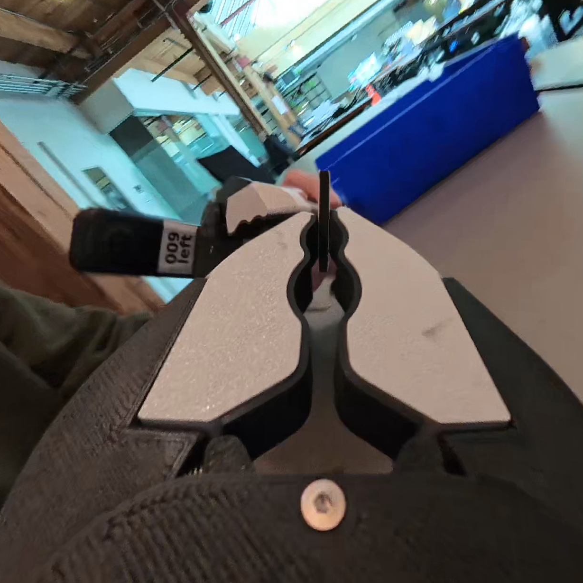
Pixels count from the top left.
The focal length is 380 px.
The distance between the lens and the spot at <419, 233> is 39.2 cm.
The spot at <407, 219> lies at roughly 44.3 cm from the camera.
Of the spot at <291, 569> and the spot at <314, 182>, the more distant from the viewpoint is the spot at <314, 182>.
Of the spot at <421, 491> and the spot at <463, 336>, the shallower in depth is the spot at <421, 491>.
The scene depth at the spot at <220, 427> is 6.8 cm.
The spot at <291, 569> and the spot at <220, 427> sit about 2.4 cm from each other.
